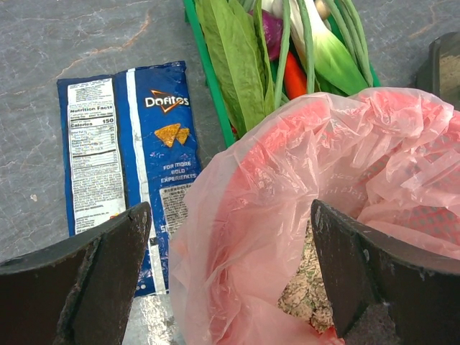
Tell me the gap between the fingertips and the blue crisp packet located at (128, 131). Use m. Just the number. 0.266
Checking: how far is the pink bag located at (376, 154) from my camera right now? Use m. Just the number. 0.237
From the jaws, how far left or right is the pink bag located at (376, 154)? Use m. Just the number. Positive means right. 0.123
